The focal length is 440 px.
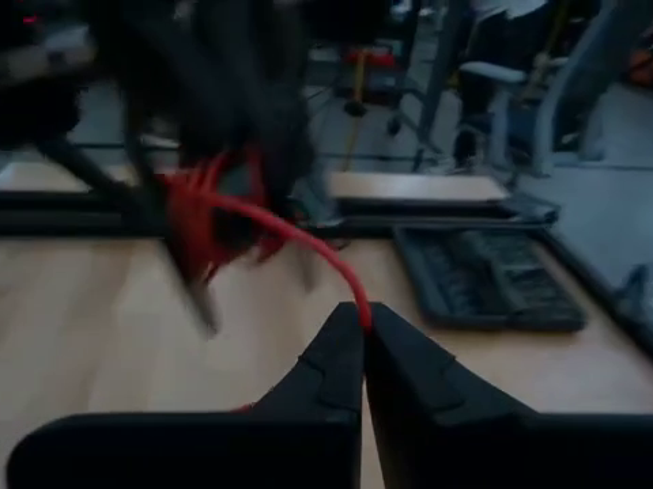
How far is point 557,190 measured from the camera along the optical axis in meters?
2.711

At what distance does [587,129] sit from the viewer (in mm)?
1824

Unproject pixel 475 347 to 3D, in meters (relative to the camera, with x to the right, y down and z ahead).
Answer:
(0.144, 0.100, 0.429)

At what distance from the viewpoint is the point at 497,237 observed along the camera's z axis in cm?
56.3

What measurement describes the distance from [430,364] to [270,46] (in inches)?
5.89

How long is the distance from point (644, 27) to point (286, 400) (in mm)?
2098

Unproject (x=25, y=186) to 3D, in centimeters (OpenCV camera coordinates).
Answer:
(-37.7, -7.2, 54.4)

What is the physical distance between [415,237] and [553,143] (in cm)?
158.6

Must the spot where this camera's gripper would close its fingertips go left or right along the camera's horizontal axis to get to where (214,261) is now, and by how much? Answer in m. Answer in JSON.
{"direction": "left", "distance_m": 0.041}

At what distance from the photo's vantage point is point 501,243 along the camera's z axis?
1.809 ft

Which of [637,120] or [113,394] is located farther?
[637,120]

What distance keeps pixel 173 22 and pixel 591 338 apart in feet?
1.592

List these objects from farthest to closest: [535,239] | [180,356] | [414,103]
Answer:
[414,103] > [535,239] > [180,356]

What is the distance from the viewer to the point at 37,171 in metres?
0.578

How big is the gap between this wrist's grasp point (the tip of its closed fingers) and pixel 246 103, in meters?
0.074

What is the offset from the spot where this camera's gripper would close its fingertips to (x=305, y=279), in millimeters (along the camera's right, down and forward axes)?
(-32, 19, 372)

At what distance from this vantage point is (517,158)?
6.305ft

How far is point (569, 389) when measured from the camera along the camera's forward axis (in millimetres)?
401

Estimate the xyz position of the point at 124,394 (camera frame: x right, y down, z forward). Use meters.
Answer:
(-0.156, 0.116, 0.338)

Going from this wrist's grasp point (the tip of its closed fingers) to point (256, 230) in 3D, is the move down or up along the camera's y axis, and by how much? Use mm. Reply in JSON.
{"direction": "up", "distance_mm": 23}

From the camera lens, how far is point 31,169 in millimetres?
584

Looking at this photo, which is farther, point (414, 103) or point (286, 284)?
point (414, 103)

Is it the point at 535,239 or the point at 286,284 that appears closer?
the point at 286,284

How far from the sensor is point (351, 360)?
0.242 ft

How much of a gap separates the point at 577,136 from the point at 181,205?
81.71 inches

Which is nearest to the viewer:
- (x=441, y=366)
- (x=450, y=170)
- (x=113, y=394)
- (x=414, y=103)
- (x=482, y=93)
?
(x=441, y=366)

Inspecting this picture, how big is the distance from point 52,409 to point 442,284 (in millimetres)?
376
